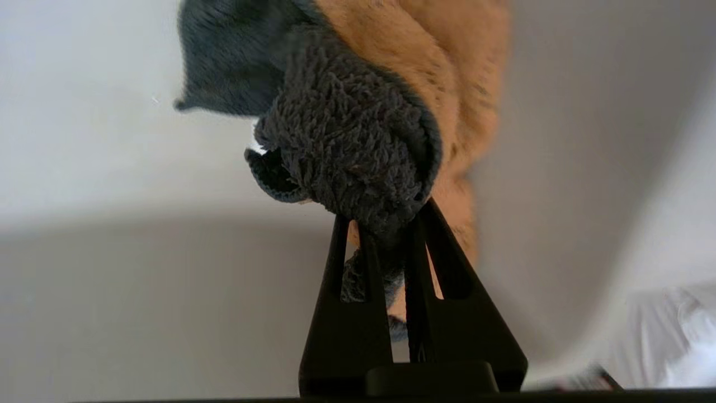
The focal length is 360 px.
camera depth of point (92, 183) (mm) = 205
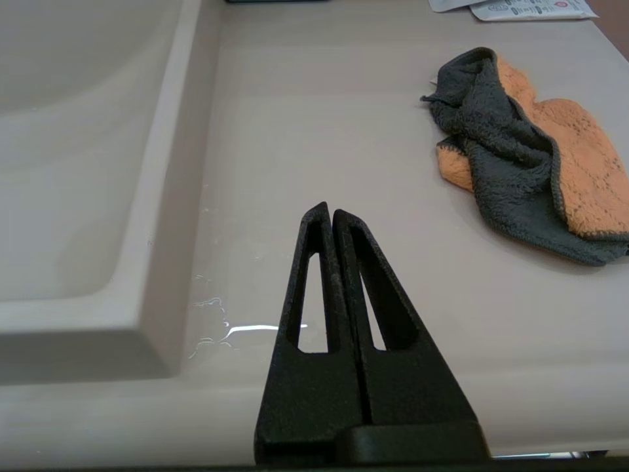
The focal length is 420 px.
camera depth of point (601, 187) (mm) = 273
